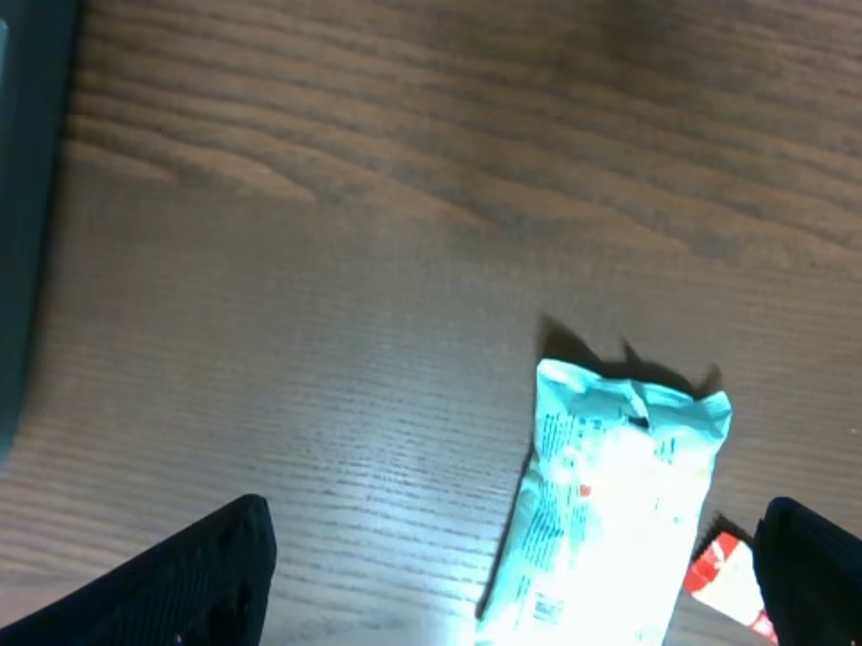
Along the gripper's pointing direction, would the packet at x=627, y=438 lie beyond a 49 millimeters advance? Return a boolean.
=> True
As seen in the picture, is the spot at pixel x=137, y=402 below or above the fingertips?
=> Above
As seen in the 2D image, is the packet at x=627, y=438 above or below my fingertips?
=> Above
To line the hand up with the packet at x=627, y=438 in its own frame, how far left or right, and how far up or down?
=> 47 millimeters right / 70 millimeters down
